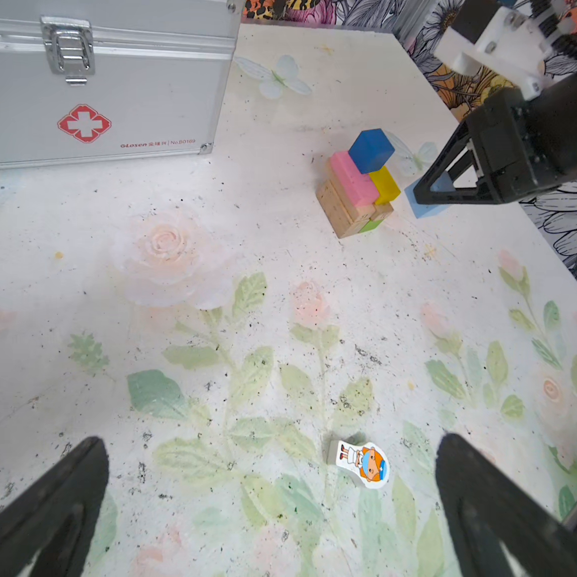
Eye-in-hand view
Q1. How much more must the gripper move forward for its fingers to be level with the dark blue block at <372, 150> in millimetres? Reply in plain English.
A1. Approx. 300 mm.

Q2. Which way, and how far, should the hand shift sideways to be centered on the dark blue block at <372, 150> in millimetres? Reply in plain English.
A2. Roughly 105 mm to the right.

Q3. Up or down in the image to point at the dark blue block at <372, 150>? Reply in plain English.
A3. That's a move up.

